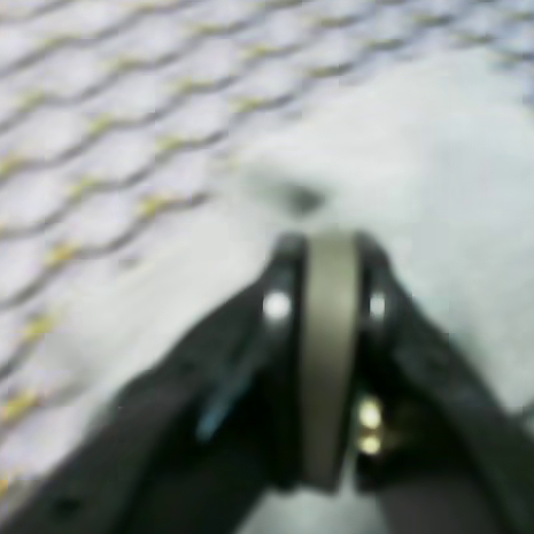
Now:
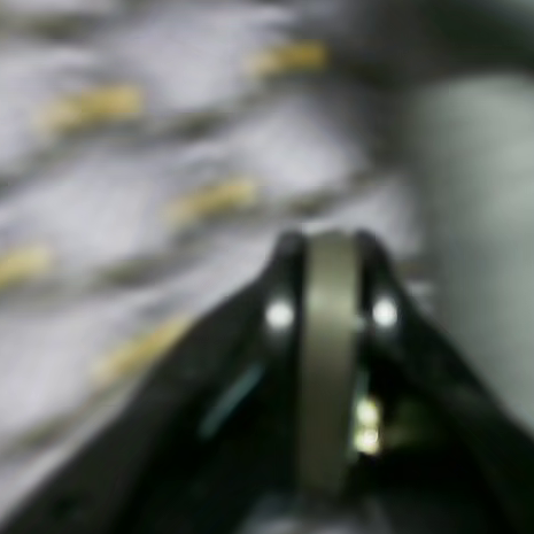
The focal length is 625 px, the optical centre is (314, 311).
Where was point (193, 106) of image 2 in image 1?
hidden
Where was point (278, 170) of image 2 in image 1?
hidden
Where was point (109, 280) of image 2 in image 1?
out of view
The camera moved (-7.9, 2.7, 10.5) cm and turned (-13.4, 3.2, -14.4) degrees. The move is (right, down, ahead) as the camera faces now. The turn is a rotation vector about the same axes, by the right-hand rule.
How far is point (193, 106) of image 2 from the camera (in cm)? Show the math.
Match in image 1: hidden, so can't triangulate
Depth by eye ~ 10.9 cm
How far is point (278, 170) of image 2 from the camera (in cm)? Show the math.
Match in image 1: hidden, so can't triangulate
Depth by eye ~ 11.7 cm
